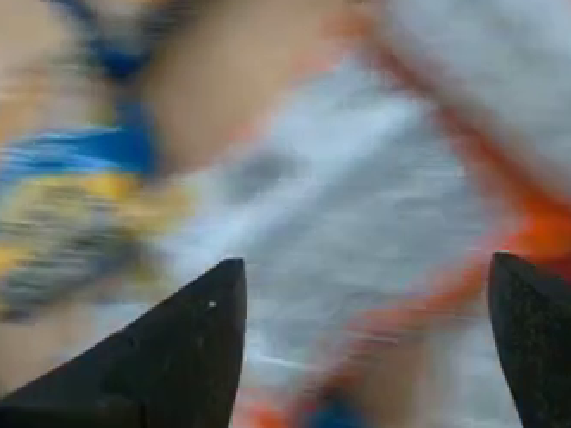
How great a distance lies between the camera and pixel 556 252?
0.693ft

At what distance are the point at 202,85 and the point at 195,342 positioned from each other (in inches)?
8.84

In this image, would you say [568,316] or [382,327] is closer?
[568,316]

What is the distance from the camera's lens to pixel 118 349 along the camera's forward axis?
0.069m

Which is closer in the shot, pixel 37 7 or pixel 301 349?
pixel 301 349

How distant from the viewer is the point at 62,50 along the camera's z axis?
31.1 centimetres

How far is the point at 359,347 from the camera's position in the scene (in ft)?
0.823

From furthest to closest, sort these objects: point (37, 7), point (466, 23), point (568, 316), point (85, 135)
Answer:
point (37, 7), point (85, 135), point (466, 23), point (568, 316)

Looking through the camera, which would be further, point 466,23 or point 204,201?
point 204,201

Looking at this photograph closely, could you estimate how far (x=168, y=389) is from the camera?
63 millimetres

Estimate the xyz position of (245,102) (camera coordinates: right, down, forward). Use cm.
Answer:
(-1.9, -5.4, 26.9)

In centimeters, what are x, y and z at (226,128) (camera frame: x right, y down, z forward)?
(-2.8, -4.2, 27.5)

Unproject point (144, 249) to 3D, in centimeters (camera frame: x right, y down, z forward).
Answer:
(-7.1, 1.8, 28.8)

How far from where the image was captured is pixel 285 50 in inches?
10.16

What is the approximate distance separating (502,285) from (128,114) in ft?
0.725

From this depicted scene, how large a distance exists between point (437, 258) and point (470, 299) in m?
0.021

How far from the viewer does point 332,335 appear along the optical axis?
0.256m

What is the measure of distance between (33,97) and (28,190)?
0.164ft

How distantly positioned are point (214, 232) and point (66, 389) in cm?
22.2

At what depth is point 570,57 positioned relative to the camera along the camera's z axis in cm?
20.4

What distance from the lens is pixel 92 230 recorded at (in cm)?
27.8

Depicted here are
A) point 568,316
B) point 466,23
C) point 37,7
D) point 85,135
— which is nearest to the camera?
point 568,316
